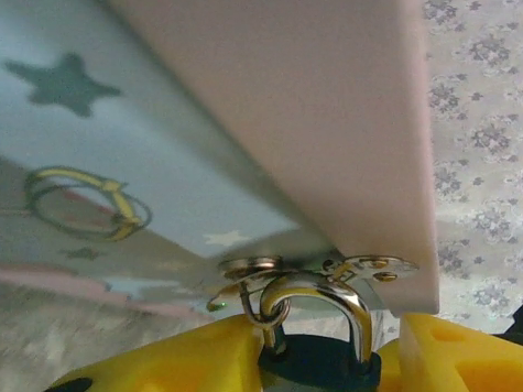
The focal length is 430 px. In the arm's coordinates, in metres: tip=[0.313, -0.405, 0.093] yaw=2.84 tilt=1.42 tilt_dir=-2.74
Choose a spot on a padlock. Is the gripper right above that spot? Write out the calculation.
Padlock: pixel (318, 388)
Spot straight below the gripper: (39, 324)
Gap right in the picture ≈ -0.013 m (measured parallel to the ground, though from here the point appears right of the landing spot)
Gap up in the picture ≈ -0.007 m
Picture right, in the arm's axes = (cos(yaw), sin(yaw)) = (cos(2.84), sin(2.84)) = (-0.955, 0.297)
Picture up, in the arm's axes = (-sin(yaw), cos(yaw)) = (-0.297, -0.955)
Move = gap right * picture right + gap up * picture up = -0.013 * (-0.955, 0.297) + (-0.007) * (-0.297, -0.955) = (0.014, 0.003) m
New position = tip + move = (0.313, -0.405) + (0.014, 0.003) = (0.327, -0.402) m
Distance to move = sqrt(0.014^2 + 0.003^2) = 0.014 m
Lined up (within 0.02 m)? 0.014 < 0.02, so yes
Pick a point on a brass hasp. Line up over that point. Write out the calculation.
Brass hasp: pixel (337, 268)
Spot straight below the gripper: (39, 324)
Gap right in the picture ≈ -0.012 m (measured parallel to the ground, though from here the point appears right of the landing spot)
Gap up in the picture ≈ 0.014 m
Picture right, in the arm's axes = (cos(yaw), sin(yaw)) = (cos(2.84), sin(2.84)) = (-0.955, 0.297)
Picture up, in the arm's axes = (-sin(yaw), cos(yaw)) = (-0.297, -0.955)
Move = gap right * picture right + gap up * picture up = -0.012 * (-0.955, 0.297) + 0.014 * (-0.297, -0.955) = (0.007, -0.017) m
New position = tip + move = (0.313, -0.405) + (0.007, -0.017) = (0.320, -0.422) m
Distance to move = sqrt(0.007^2 + (-0.017)^2) = 0.018 m
Lined up to begin with (within 0.02 m)? 0.018 < 0.02, so yes
